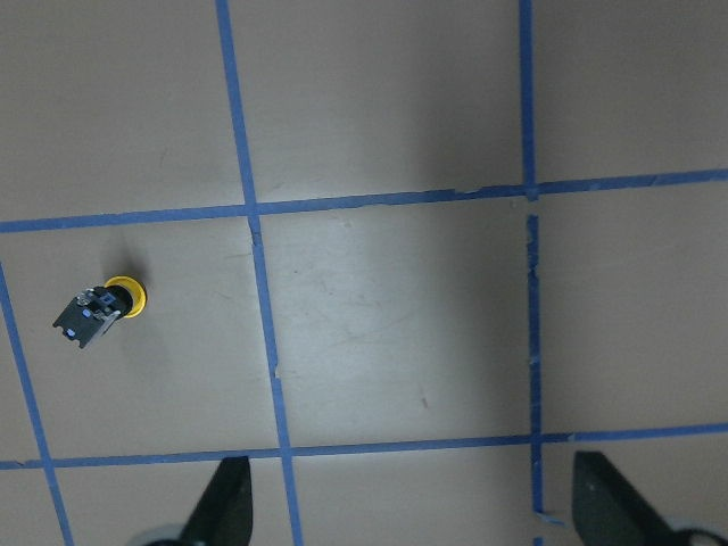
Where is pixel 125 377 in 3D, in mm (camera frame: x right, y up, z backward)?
(-230, -97, -502)

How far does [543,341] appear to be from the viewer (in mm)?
480

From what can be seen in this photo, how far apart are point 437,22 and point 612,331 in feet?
1.006

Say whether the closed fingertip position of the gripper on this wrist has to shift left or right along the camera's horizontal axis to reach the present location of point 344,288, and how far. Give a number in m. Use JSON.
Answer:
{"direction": "left", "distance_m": 0.033}

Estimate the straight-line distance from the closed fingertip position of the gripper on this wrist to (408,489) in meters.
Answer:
0.394

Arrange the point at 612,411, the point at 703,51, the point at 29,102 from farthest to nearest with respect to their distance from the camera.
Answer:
the point at 612,411, the point at 29,102, the point at 703,51

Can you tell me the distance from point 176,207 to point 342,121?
0.163m

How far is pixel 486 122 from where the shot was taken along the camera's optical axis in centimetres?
43.6

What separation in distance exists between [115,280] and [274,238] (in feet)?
0.487

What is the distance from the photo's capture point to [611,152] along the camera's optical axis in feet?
1.439

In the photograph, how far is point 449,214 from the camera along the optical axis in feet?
1.494

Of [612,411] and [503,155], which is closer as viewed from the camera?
[503,155]

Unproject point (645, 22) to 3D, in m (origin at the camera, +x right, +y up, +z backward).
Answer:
(0.220, 0.200, -0.414)

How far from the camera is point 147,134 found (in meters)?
0.448

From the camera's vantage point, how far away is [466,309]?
18.72 inches

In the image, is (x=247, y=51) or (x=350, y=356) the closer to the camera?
(x=247, y=51)

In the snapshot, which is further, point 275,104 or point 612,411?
point 612,411

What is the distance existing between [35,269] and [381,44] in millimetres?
366

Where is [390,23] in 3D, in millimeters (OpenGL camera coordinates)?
(19, 201, -421)

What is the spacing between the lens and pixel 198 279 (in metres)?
0.477

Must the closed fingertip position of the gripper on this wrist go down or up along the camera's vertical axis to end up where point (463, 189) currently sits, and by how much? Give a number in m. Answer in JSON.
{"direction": "up", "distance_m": 0.131}

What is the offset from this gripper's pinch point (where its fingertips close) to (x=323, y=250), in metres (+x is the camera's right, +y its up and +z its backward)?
(-0.051, 0.079, -0.306)

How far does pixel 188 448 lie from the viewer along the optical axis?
51.9cm

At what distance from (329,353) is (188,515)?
0.232 metres

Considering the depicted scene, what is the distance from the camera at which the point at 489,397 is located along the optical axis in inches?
19.48

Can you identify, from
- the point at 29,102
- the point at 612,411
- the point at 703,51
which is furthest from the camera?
the point at 612,411

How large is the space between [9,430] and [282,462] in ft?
0.894
